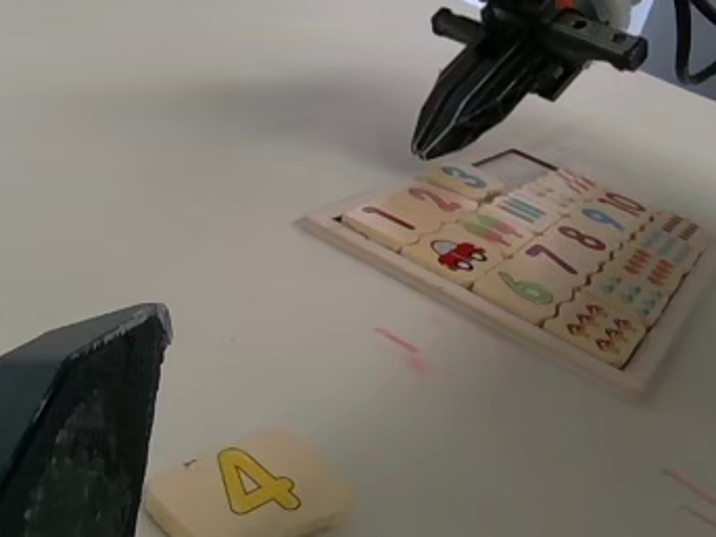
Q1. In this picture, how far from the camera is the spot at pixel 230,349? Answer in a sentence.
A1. From where the picture was taken, the spot at pixel 230,349 is about 20.7 centimetres away.

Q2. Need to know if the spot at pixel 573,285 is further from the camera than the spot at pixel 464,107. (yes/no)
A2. no

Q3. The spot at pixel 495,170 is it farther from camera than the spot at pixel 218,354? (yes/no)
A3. yes

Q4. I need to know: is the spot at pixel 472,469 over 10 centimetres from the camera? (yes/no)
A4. yes

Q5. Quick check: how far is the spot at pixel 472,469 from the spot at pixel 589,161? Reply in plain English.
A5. Straight-line distance, the spot at pixel 472,469 to the spot at pixel 589,161: 31.6 centimetres.

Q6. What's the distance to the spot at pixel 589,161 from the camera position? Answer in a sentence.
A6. The distance from the camera to the spot at pixel 589,161 is 46.7 centimetres.

